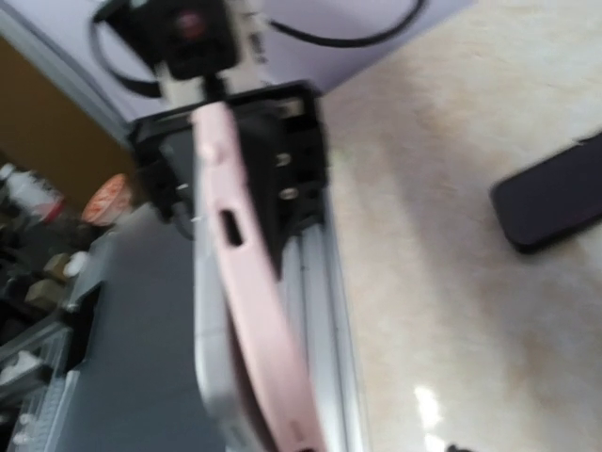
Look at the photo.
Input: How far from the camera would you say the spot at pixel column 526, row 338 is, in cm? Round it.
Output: 29 centimetres.
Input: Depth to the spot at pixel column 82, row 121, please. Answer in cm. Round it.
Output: 142 centimetres.
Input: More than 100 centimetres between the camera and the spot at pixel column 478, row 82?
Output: Nope.
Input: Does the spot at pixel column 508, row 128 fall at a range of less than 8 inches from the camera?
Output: Nope.
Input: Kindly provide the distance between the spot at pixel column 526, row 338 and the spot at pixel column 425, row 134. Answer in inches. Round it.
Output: 10 inches.
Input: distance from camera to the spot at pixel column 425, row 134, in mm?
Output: 495 millimetres.
